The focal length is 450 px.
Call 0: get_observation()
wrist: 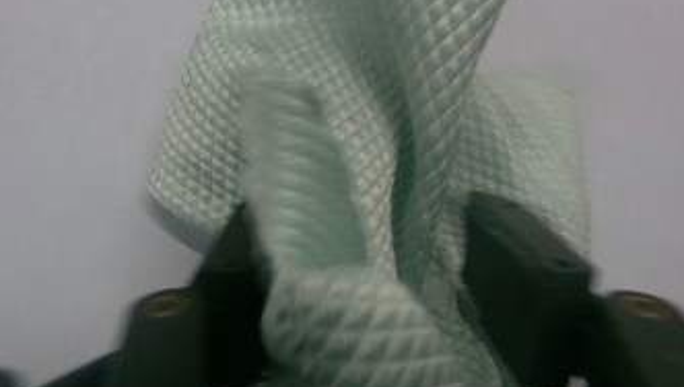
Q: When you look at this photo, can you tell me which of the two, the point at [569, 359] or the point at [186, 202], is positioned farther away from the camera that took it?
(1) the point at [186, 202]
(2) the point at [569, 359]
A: 1
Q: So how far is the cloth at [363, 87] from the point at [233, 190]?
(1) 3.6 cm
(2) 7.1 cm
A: 1
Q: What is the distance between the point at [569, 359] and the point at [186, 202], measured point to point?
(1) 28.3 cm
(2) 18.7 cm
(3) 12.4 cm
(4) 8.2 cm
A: 4
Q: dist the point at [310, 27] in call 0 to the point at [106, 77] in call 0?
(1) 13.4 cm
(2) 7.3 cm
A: 2
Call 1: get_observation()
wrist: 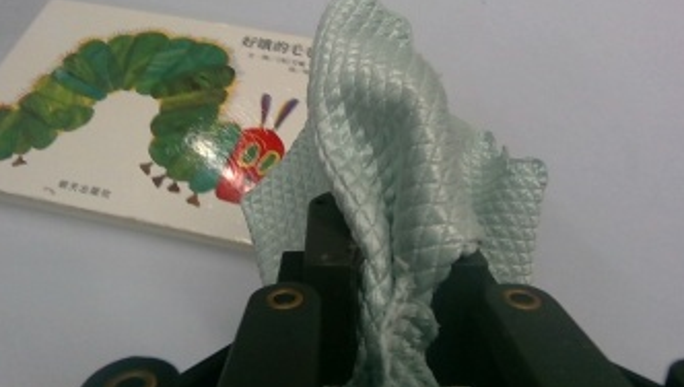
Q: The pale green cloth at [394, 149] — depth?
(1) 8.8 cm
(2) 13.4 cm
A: 1
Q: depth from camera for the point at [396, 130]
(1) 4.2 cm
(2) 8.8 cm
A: 2
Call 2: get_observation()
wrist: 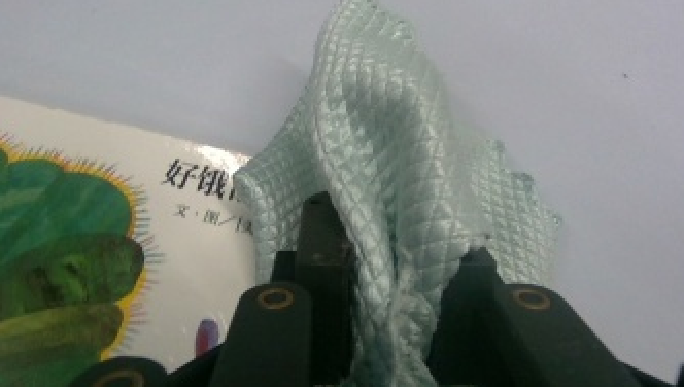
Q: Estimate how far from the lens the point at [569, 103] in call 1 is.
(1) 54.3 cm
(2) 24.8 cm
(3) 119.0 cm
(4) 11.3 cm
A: 2
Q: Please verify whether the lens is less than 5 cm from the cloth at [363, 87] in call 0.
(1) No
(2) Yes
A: 1
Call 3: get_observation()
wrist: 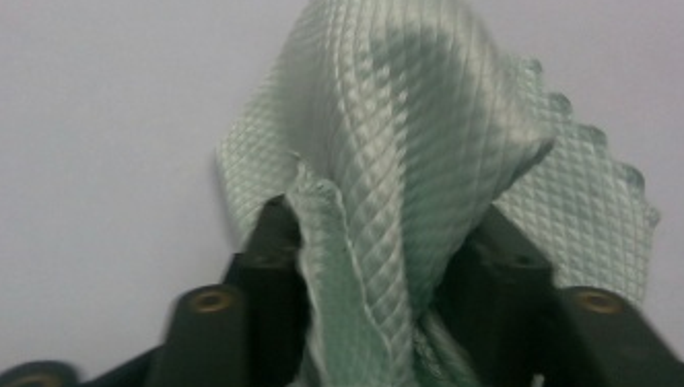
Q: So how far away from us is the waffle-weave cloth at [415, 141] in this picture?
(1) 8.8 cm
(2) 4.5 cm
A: 1
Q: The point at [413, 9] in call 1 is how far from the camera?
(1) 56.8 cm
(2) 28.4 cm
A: 2
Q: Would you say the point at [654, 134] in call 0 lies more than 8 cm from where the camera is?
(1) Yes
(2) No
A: 1
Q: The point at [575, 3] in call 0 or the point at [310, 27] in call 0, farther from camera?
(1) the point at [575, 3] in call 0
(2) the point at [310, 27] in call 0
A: 1
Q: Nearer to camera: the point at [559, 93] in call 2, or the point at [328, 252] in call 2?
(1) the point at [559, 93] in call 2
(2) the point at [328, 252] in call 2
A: 2
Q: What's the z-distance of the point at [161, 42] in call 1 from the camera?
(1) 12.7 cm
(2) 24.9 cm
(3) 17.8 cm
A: 2
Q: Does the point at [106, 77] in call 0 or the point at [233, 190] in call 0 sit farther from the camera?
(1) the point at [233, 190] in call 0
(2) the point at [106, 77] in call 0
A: 2
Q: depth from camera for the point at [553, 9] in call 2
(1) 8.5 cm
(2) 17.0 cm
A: 2
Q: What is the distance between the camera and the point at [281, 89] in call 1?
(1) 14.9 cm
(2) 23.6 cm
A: 2
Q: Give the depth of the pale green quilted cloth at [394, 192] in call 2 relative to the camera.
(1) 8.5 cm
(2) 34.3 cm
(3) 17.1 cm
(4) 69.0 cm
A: 1
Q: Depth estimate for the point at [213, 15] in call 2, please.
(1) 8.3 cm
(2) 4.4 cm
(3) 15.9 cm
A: 3
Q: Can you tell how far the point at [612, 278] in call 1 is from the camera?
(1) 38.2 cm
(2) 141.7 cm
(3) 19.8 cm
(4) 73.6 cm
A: 3
